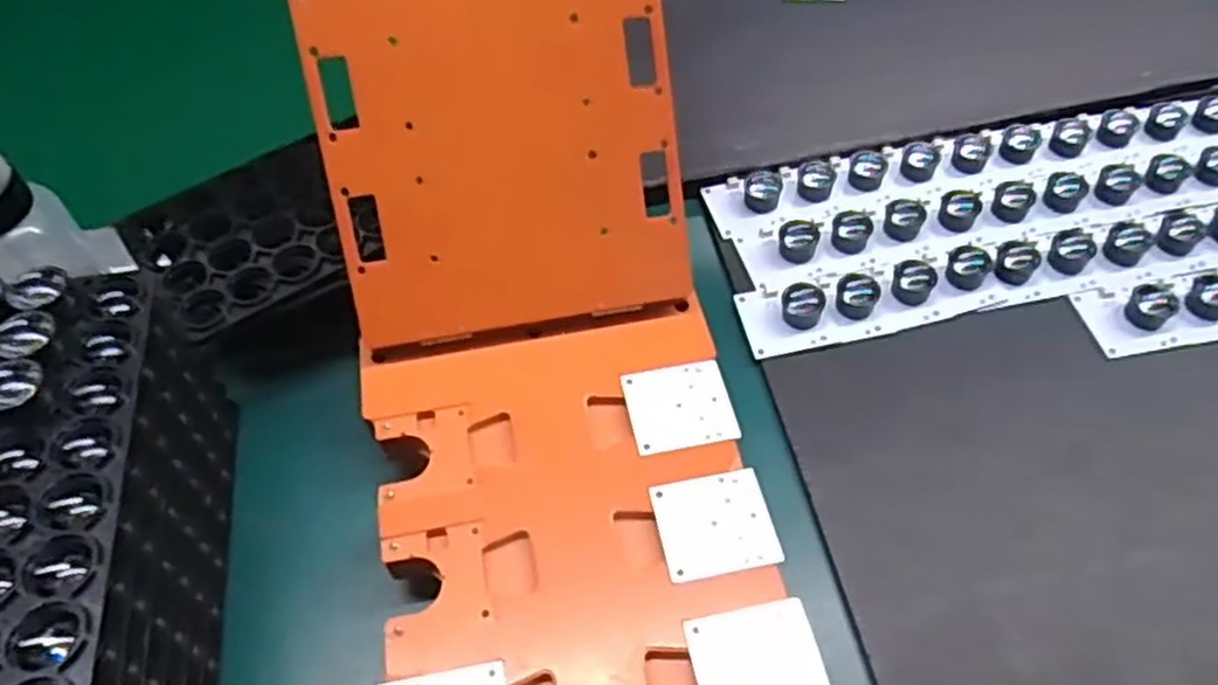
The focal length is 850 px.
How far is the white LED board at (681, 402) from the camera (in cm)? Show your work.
Endpoints: (628, 416), (729, 397)
True size: about 4.8 cm
Size in the image = sqrt((729 - 628)^2 + (416 - 397)^2) = 103 px
Depth = focal length * true size / size in the image = 850 * 4.8 / 103 = 39.6 cm
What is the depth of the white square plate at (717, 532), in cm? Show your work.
Endpoints: (659, 537), (770, 514)
True size: about 4.8 cm
Size in the image = sqrt((770 - 659)^2 + (537 - 514)^2) = 113 px
Depth = focal length * true size / size in the image = 850 * 4.8 / 113 = 36.1 cm
